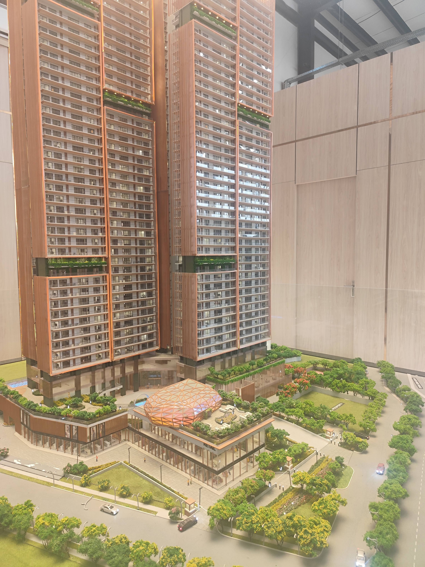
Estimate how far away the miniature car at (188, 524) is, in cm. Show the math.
Endpoints: (177, 528), (197, 517)
True size: about 6.5 cm
Size in pixels = sqrt((197 - 177)^2 + (528 - 517)^2) = 23 px
Focal length: about 380 px
Distance = focal length * true size / size in pixels = 380 * 6.5 / 23 = 107.4 cm
